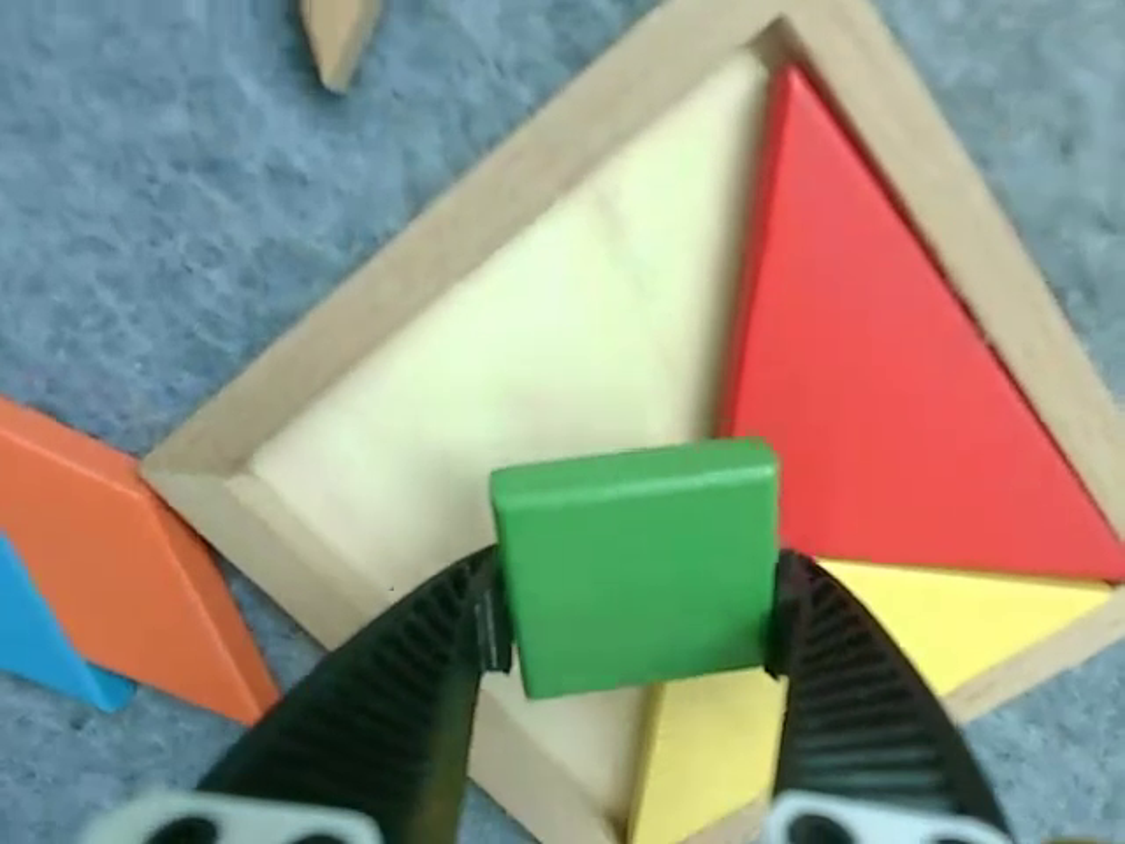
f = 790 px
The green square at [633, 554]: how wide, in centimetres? Just about 4 centimetres.
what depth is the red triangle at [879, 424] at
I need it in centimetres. Somewhere near 11 centimetres.
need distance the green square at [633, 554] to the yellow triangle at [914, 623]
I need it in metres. Around 0.05 metres.
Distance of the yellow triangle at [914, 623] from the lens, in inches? About 5 inches from the camera.
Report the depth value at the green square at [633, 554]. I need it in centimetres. Its depth is about 10 centimetres.
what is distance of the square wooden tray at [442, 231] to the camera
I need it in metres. 0.11 metres, roughly.
